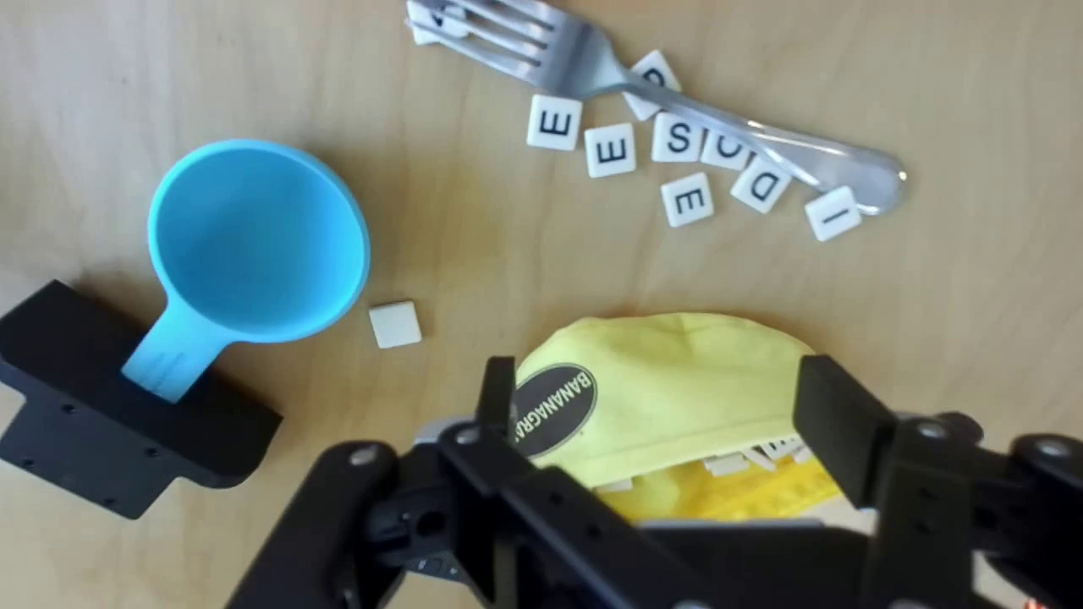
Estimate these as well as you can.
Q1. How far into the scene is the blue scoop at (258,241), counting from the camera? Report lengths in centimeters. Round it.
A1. 24 cm

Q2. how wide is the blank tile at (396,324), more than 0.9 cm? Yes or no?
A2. yes

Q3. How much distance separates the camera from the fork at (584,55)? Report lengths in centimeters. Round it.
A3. 22 cm

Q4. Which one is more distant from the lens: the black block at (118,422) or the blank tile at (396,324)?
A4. the blank tile

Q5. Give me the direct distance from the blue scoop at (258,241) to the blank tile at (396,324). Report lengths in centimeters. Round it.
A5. 6 cm

